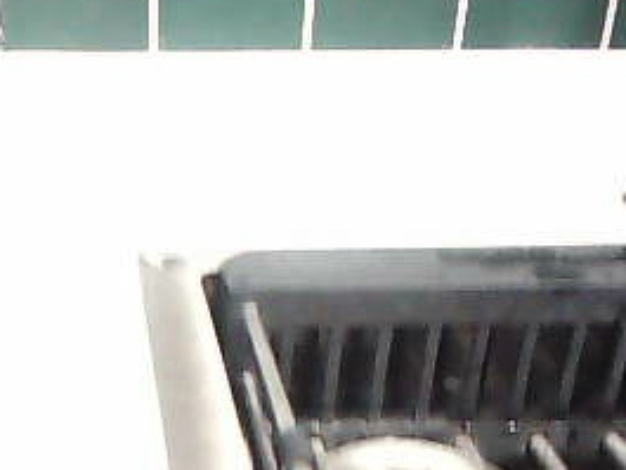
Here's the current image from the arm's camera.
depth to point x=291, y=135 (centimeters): 56.4
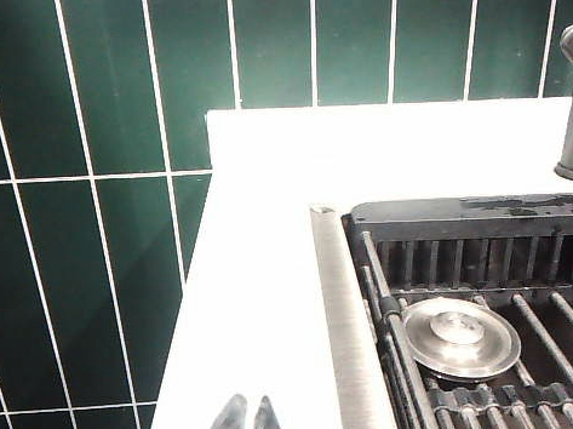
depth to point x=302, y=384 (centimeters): 27.5
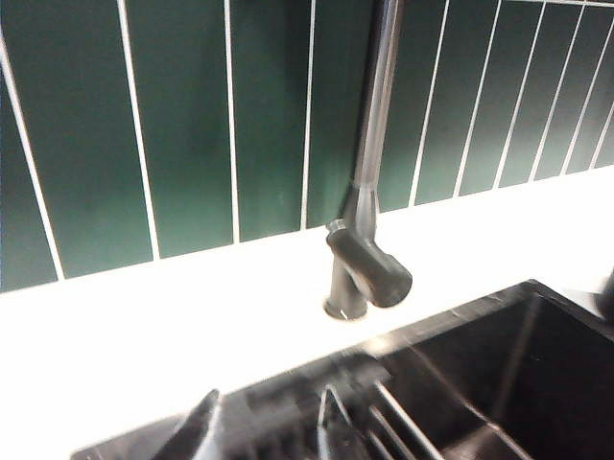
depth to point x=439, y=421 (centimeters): 50.3
